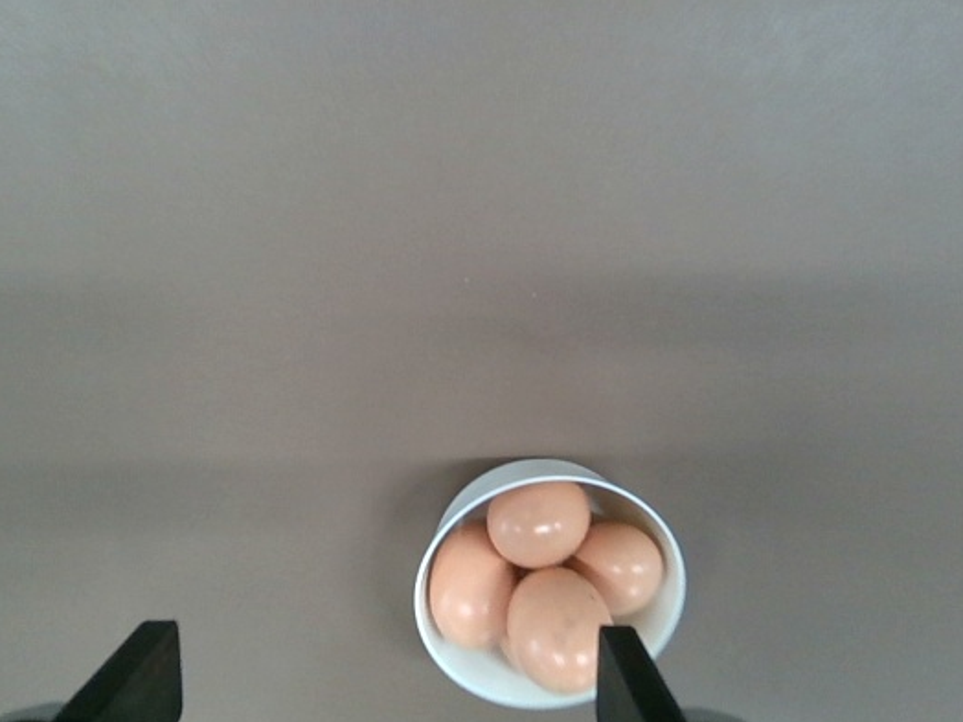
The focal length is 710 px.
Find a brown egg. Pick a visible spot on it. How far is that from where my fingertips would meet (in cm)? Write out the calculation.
Where the fingertips would meet: at (394, 640), depth ~ 16.4 cm
Brown egg: at (557, 612), depth ~ 27.7 cm
Forward = object depth - fingertip depth = 27.7 - 16.4 = 11.3 cm
Right of the fingertips ~ 5.6 cm
Down from the fingertips ~ 3.1 cm
Straight-line distance = sqrt(forward**2 + right**2 + down**2) = sqrt(11.3**2 + 5.6**2 + 3.1**2) = 13.0 cm
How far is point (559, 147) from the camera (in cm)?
28.7
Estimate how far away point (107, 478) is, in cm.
32.3
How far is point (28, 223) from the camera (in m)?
0.287
